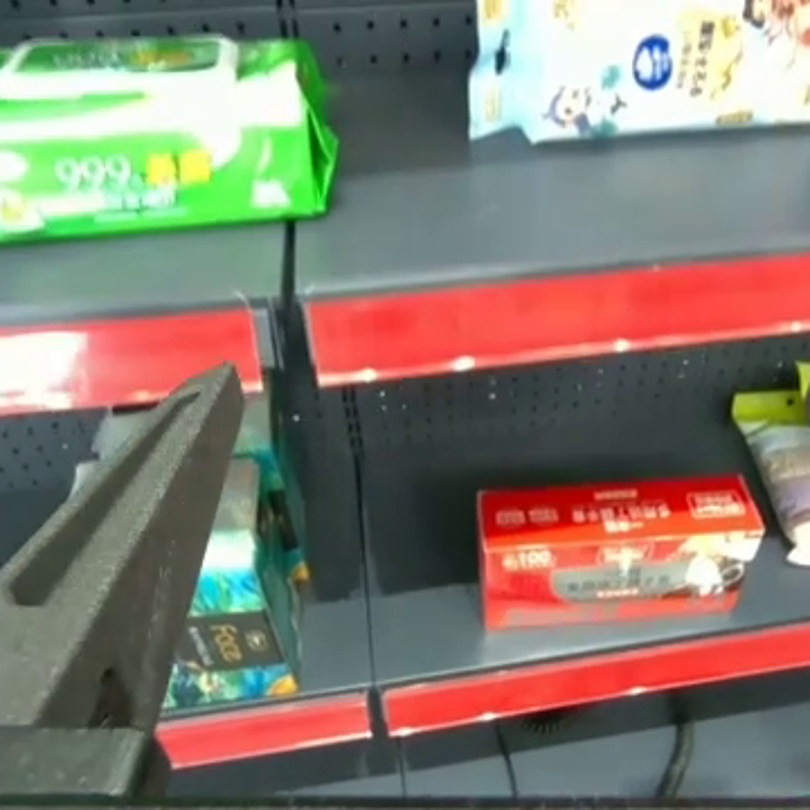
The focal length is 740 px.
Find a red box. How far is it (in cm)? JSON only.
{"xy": [617, 547], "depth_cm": 61.5}
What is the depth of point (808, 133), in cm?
49.0
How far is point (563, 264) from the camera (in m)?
0.36
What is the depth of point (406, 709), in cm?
65.5
